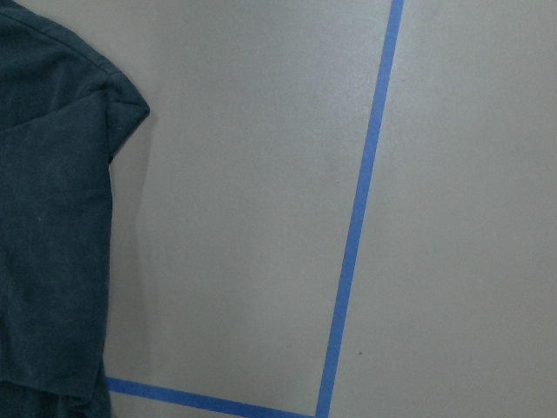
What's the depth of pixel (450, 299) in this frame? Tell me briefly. Its depth is about 31.4 centimeters.
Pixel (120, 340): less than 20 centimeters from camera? No.
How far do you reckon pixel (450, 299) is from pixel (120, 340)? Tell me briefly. Around 25.7 centimeters.
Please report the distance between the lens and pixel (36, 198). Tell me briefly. It's 30.7 centimeters away.
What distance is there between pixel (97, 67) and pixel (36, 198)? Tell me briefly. About 11.4 centimeters.
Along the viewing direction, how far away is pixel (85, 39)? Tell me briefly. Roughly 33.4 centimeters from the viewpoint.
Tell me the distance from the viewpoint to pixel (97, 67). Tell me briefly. Maybe 32.2 centimeters.
